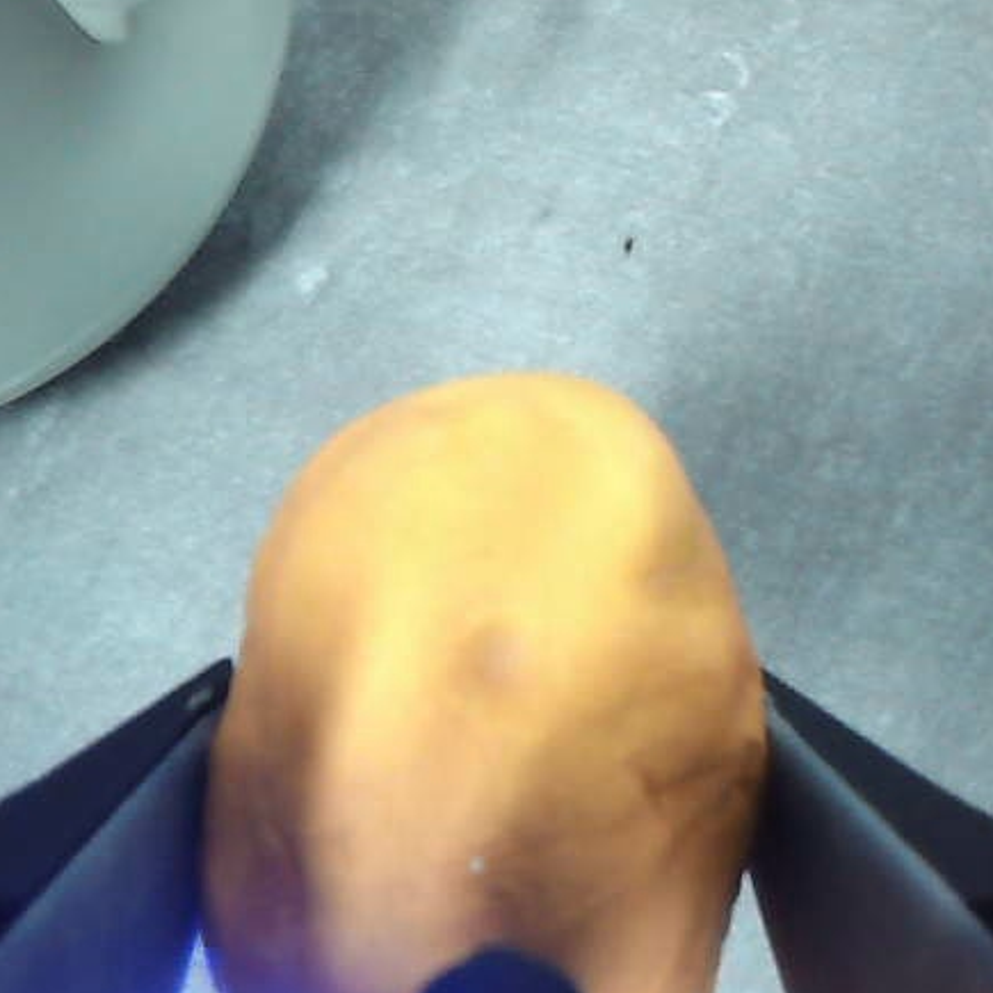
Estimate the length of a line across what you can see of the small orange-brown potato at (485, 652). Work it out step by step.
Physical size ≈ 5.5 cm
Endpoints: (485, 377), (485, 946)
Size in pixels = 946 − 377 = 569 px
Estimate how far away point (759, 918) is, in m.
0.247
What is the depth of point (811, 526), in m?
0.262
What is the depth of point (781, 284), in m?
0.273
